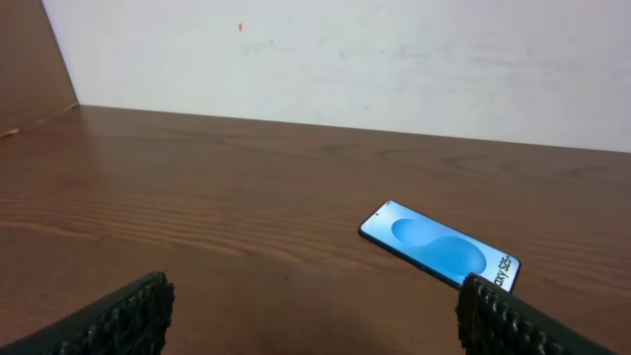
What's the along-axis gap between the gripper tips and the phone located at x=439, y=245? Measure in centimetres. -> 20.4 centimetres
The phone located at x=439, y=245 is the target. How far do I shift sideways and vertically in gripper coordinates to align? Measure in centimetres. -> 12.9 centimetres right / 14.2 centimetres down
